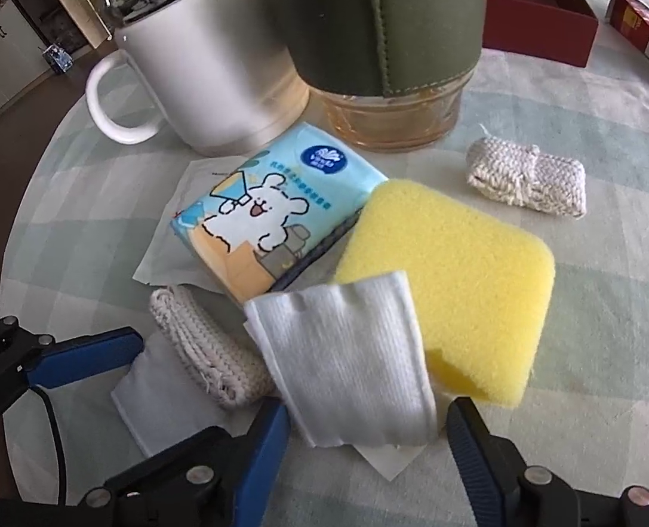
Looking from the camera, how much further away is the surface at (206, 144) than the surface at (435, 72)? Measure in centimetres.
Approximately 6.9 centimeters
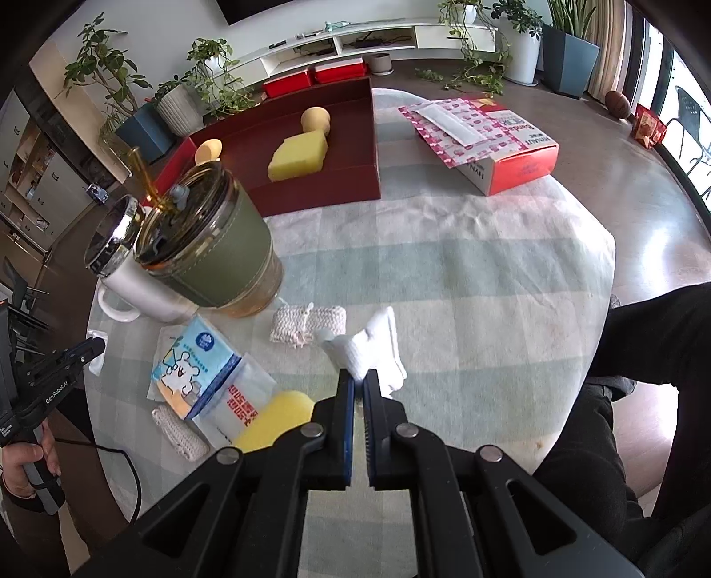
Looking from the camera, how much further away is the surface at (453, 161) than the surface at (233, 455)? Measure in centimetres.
Approximately 12.8 centimeters
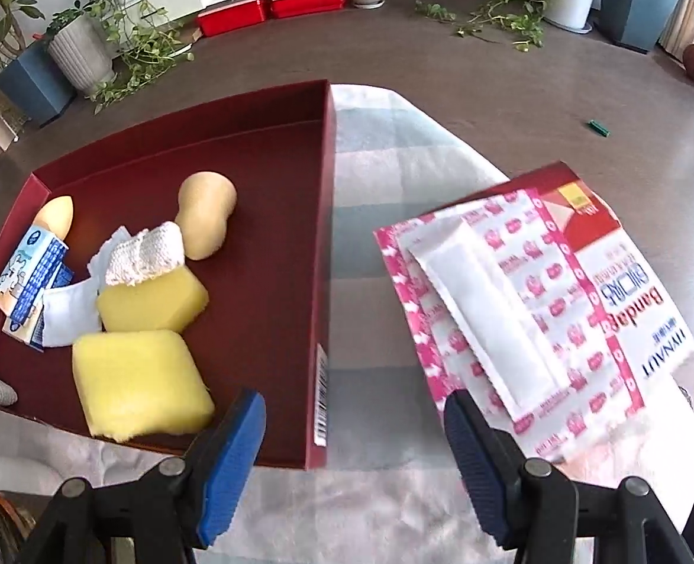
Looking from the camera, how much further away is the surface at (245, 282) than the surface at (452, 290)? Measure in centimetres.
Approximately 7.2 centimeters
